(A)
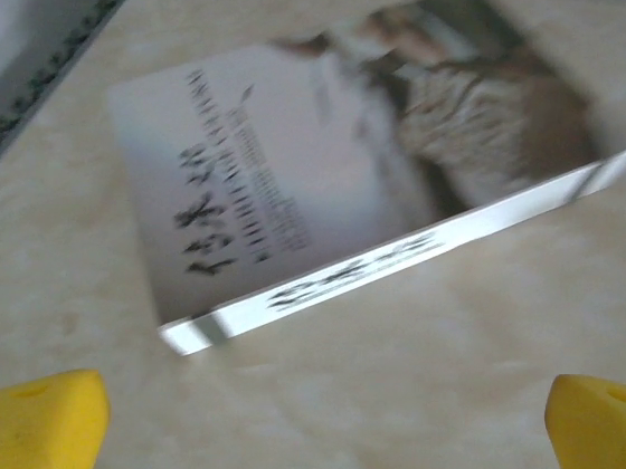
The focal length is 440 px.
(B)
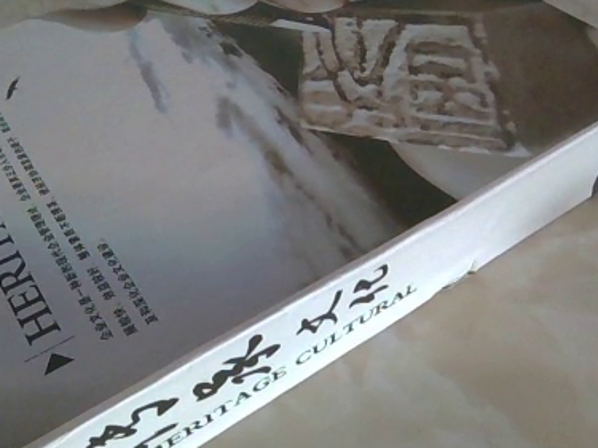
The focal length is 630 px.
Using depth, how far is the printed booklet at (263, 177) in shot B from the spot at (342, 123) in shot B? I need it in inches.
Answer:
1.3
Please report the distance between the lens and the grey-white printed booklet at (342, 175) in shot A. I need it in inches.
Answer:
9.3
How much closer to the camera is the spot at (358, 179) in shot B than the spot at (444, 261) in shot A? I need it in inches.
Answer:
2.8
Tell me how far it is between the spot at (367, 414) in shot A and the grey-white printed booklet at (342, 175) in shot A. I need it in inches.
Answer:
4.8
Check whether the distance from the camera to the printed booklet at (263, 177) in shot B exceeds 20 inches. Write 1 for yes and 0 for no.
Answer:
0
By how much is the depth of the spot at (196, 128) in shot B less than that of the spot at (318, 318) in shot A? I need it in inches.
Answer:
1.6
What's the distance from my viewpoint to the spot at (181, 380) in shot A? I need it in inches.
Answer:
8.9
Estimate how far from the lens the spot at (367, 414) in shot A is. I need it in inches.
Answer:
8.4
